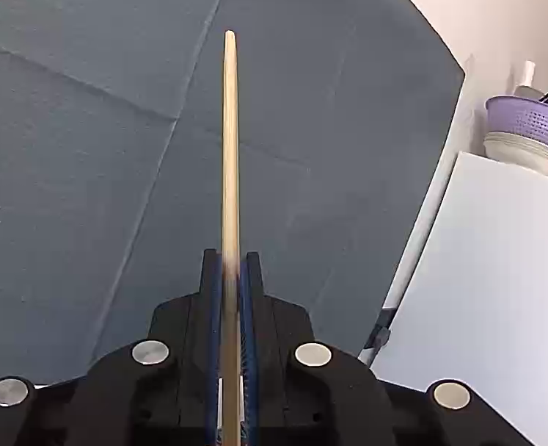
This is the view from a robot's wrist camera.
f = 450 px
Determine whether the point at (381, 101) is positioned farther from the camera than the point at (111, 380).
yes
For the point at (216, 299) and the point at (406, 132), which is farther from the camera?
As for the point at (216, 299) and the point at (406, 132), the farther away is the point at (406, 132).
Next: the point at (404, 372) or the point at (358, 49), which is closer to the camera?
When the point at (404, 372) and the point at (358, 49) are compared by distance to the camera, the closer is the point at (358, 49).
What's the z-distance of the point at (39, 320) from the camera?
In this image, the depth of the point at (39, 320) is roughly 38.0cm.
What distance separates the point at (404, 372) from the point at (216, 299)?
The estimated distance from the point at (216, 299) to the point at (404, 372) is 89.9cm.
